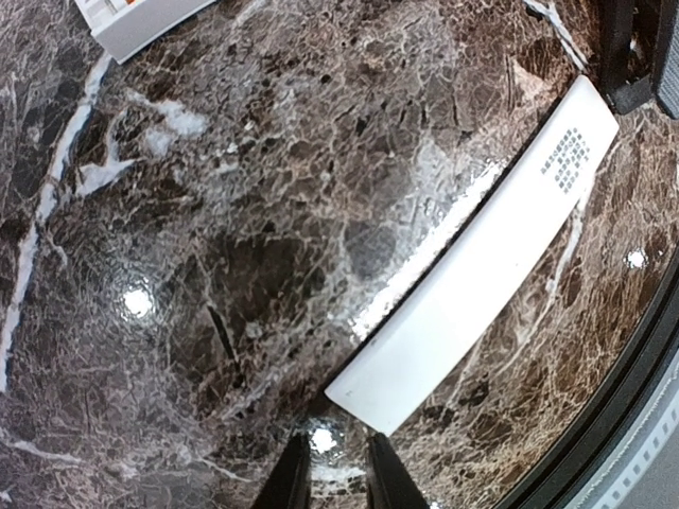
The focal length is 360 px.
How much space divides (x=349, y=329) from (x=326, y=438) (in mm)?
39

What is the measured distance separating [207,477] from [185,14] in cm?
14.7

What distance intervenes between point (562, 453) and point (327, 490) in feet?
0.381

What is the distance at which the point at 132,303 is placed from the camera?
9.5 cm

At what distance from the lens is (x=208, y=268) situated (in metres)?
0.097

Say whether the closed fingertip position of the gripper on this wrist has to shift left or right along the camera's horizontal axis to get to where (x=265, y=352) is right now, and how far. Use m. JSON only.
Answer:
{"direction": "left", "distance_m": 0.021}

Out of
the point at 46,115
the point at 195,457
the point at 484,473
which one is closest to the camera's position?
the point at 46,115

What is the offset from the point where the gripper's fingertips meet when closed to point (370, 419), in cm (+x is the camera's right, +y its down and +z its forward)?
(1.0, -0.2, 1.5)

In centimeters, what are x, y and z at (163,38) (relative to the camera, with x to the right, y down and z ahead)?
(-4.9, -6.4, 8.7)

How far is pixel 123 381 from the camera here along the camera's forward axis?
0.096 m

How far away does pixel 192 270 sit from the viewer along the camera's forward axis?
0.097 m

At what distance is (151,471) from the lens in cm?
10.1

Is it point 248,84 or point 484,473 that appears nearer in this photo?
point 248,84

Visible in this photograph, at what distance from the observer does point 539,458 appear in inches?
5.11

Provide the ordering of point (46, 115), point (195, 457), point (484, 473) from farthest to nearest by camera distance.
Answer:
point (484, 473), point (195, 457), point (46, 115)

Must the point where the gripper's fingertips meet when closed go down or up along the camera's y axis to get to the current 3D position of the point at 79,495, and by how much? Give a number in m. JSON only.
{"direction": "down", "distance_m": 0.040}

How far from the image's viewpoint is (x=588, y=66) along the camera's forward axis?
11.1 centimetres

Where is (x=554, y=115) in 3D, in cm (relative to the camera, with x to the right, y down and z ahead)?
(8.0, -5.0, 10.6)

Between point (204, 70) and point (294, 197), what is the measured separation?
46 mm

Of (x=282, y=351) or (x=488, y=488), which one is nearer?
(x=282, y=351)

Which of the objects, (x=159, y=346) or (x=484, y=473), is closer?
(x=159, y=346)

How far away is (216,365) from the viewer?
0.331 feet

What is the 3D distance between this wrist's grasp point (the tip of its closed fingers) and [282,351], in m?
0.033

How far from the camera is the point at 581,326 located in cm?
12.3

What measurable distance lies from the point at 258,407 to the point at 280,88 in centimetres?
9.5

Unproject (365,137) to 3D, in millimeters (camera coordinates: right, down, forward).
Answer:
(10, -34, 100)

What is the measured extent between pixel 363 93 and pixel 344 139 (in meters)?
0.015
